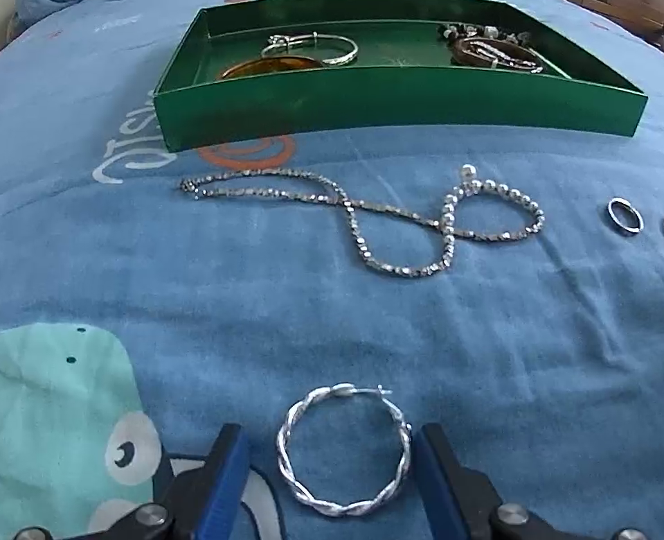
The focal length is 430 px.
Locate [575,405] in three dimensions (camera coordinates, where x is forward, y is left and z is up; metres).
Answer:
(0.115, -0.078, -0.041)

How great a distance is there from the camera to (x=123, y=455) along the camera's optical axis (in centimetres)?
11.1

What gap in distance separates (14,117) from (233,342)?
0.355 metres

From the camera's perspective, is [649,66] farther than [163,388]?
Yes

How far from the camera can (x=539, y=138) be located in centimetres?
21.1

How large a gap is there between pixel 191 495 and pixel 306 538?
0.039 m

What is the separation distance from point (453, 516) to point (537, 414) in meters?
0.057

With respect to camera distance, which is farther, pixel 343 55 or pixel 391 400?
pixel 343 55

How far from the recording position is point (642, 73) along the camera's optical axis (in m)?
0.355

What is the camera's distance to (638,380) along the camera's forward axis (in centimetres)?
11.7

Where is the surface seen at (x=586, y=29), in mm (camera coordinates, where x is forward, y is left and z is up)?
(476, -371, 371)

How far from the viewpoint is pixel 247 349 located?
134 mm

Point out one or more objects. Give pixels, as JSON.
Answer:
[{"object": "twisted hoop", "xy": [344, 455]}]

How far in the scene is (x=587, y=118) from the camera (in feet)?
0.720

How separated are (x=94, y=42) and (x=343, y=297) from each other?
0.522 meters

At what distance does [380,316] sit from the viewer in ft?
0.459

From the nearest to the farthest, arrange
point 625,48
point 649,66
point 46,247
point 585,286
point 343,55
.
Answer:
point 585,286
point 46,247
point 343,55
point 649,66
point 625,48

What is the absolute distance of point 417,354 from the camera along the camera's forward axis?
0.131 m
